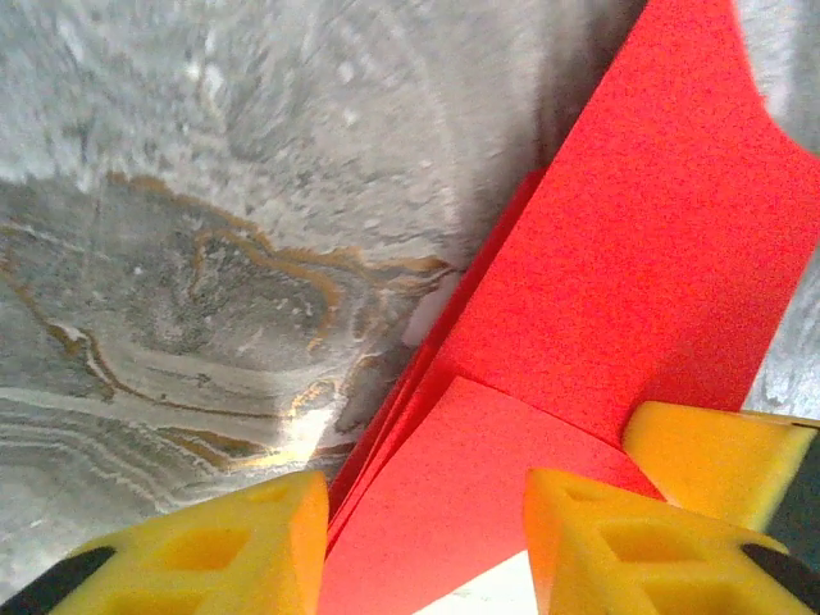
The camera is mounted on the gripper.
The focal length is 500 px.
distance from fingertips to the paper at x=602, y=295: 6.7 cm.
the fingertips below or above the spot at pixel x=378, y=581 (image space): Above.
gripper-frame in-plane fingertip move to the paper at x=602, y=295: Right by 4.4 cm, then up by 2.1 cm.
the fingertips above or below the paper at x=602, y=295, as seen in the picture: Below.
